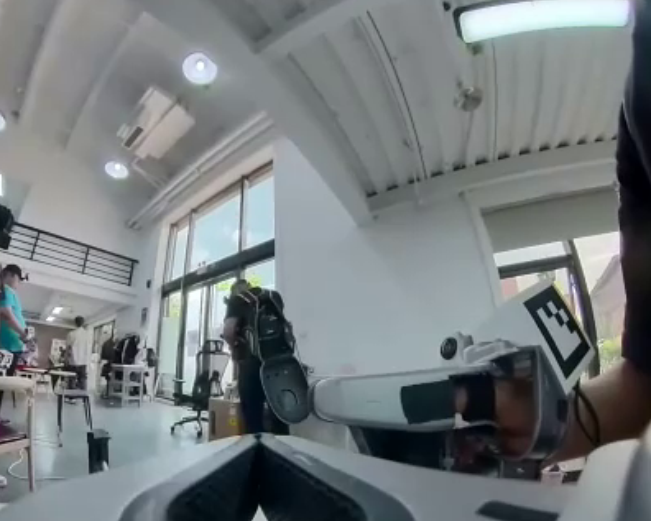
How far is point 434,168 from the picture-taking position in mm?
2543

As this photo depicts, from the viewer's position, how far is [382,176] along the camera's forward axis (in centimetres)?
260.9

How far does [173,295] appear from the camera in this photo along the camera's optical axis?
455.7 cm

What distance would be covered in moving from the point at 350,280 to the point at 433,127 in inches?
63.76

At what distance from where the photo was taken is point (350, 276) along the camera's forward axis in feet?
8.962

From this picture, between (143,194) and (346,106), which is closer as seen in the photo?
(346,106)

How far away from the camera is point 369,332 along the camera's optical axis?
2440 mm

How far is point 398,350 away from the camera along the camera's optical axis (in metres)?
2.272

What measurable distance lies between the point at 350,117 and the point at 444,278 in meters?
1.585

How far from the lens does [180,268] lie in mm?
4792

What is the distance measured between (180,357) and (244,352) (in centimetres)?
338.6

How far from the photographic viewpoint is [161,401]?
3.532m

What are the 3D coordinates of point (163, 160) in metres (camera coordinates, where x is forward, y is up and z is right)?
(4.735, 2.431, -3.411)

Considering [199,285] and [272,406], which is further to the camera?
[199,285]

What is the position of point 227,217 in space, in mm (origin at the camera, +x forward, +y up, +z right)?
(4645, 893, -1857)

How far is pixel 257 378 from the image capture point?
1.504m

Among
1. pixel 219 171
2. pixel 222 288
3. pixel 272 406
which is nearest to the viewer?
pixel 272 406

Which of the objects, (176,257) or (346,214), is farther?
(176,257)

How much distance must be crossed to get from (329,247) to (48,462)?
3.306 metres

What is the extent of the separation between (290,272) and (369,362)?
1428 mm

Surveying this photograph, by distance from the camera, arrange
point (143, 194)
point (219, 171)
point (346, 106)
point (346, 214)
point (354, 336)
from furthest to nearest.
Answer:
point (143, 194) → point (219, 171) → point (346, 214) → point (354, 336) → point (346, 106)

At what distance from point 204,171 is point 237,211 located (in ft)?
3.766

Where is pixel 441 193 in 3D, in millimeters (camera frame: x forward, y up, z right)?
(2555, 688, 1166)
